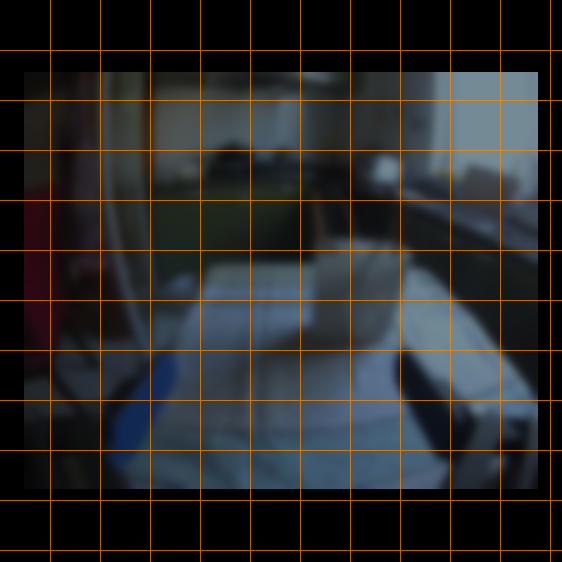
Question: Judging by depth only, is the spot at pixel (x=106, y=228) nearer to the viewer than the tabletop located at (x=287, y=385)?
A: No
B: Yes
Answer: A: No

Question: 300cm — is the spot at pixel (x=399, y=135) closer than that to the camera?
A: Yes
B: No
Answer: A: Yes

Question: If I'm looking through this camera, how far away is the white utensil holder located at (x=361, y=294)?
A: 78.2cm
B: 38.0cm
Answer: B: 38.0cm

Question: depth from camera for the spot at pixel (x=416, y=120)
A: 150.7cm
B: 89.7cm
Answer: A: 150.7cm

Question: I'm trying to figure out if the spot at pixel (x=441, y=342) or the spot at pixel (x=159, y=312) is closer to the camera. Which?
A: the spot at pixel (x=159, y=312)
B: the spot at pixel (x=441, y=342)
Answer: B: the spot at pixel (x=441, y=342)

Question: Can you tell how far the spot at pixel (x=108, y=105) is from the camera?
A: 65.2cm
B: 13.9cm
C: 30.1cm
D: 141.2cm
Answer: A: 65.2cm

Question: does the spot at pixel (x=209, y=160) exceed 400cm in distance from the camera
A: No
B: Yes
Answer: A: No

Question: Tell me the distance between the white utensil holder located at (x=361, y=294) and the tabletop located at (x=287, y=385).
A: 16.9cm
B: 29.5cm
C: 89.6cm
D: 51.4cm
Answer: A: 16.9cm

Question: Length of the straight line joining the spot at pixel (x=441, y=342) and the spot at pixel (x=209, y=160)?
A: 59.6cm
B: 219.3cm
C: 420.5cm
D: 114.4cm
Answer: B: 219.3cm

